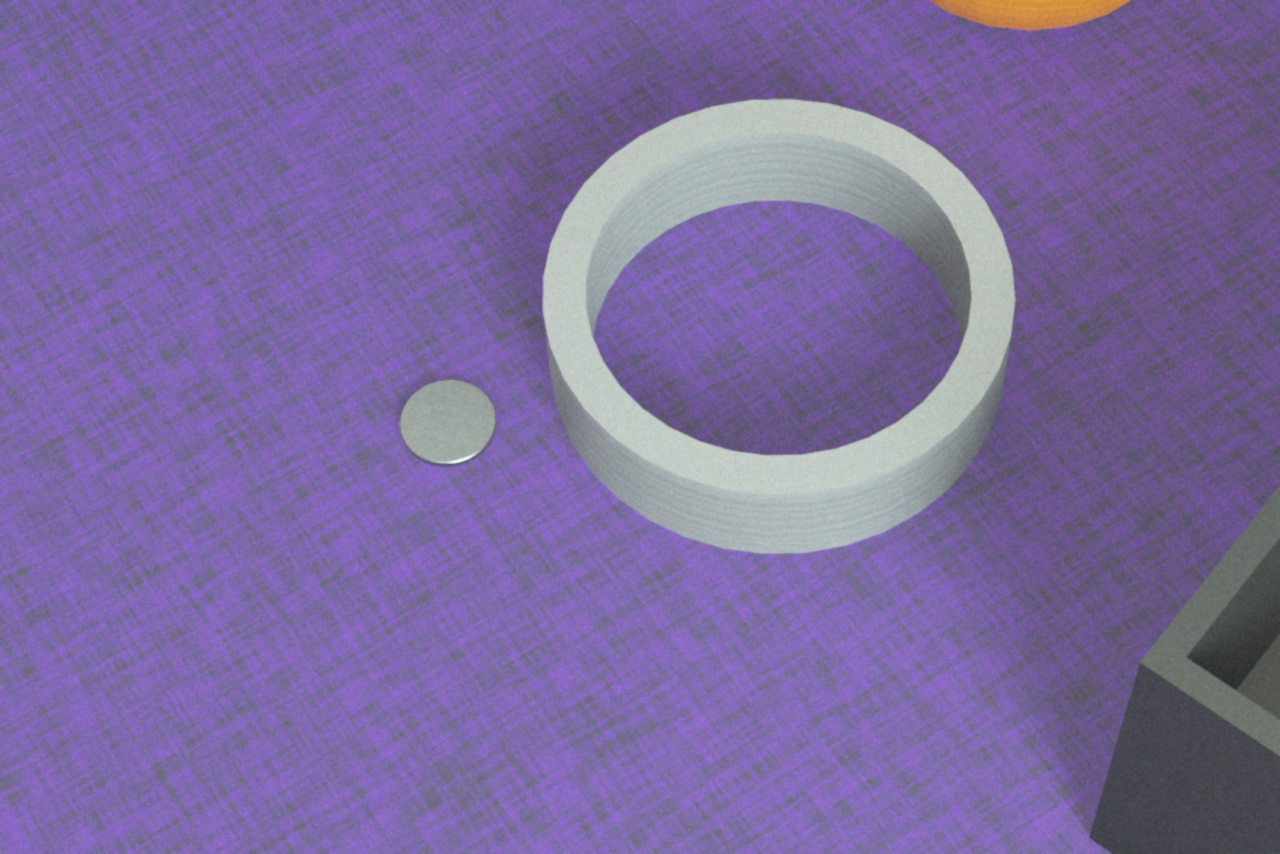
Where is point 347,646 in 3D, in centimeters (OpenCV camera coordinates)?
(-5.7, 4.2, 53.2)

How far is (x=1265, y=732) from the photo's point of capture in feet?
1.43

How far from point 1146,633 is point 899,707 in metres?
0.05

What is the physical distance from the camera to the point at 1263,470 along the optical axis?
0.55m

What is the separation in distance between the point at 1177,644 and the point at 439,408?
174mm

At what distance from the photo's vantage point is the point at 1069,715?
520mm

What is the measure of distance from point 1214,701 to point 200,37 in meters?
0.28

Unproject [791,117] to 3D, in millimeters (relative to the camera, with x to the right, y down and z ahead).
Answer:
(31, -63, 563)

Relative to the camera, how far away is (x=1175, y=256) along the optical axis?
1.874ft

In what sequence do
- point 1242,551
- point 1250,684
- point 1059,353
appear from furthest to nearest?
point 1059,353 > point 1250,684 > point 1242,551

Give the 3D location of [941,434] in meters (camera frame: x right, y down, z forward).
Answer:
(0.057, 0.001, 0.524)

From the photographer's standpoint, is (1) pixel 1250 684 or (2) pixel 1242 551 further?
(1) pixel 1250 684

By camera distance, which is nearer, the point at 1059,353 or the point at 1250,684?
the point at 1250,684

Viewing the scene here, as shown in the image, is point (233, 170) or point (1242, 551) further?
point (233, 170)

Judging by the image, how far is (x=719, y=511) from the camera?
52.7 cm

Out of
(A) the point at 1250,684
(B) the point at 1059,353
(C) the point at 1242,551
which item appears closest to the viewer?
(C) the point at 1242,551

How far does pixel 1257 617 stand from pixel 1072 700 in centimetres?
4.8

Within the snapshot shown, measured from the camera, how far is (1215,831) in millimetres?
469

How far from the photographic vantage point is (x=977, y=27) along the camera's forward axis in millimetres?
603

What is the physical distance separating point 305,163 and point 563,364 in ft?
0.30

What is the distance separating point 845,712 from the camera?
1.710ft

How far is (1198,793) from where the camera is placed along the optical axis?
463 millimetres

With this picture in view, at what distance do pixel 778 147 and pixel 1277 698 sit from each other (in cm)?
15.0
